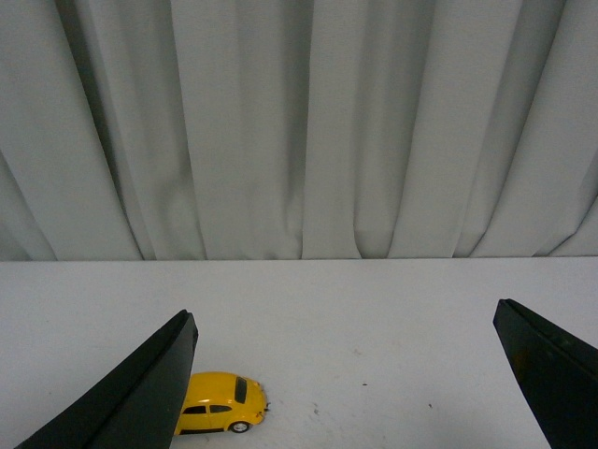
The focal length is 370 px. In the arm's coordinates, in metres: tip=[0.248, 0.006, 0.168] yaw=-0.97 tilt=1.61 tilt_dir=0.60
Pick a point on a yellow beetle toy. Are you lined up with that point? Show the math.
Yellow beetle toy: pixel (222, 404)
Going straight down, the gripper lands: below the image
Offset right in the image ~ -0.080 m
Offset up in the image ~ 0.137 m
Image right, in the arm's axes = (cos(yaw), sin(yaw)) = (cos(-0.97), sin(-0.97)) = (0.565, -0.825)
Image up, in the arm's axes = (-sin(yaw), cos(yaw)) = (0.825, 0.565)
Move = offset right * image right + offset up * image up = -0.080 * (0.565, -0.825) + 0.137 * (0.825, 0.565) = (0.068, 0.143) m
Goal = tip + move = (0.248, 0.006) + (0.068, 0.143) = (0.316, 0.149) m
Distance to move = sqrt(0.068**2 + 0.143**2) = 0.158 m
Lined up (within 0.02 m)? 0.158 >= 0.02, so no
